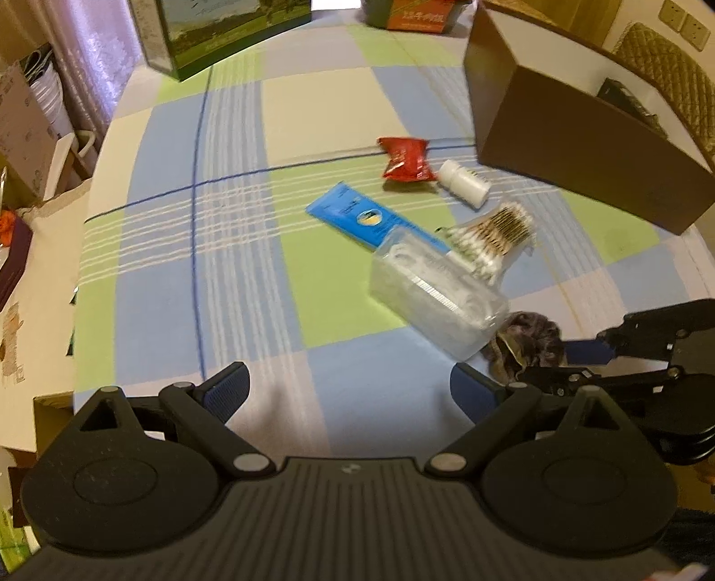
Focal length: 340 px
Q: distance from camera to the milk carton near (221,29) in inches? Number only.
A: 13
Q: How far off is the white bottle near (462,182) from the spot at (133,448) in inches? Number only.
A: 11
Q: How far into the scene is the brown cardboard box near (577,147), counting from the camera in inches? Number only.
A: 10
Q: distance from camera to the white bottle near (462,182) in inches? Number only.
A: 11
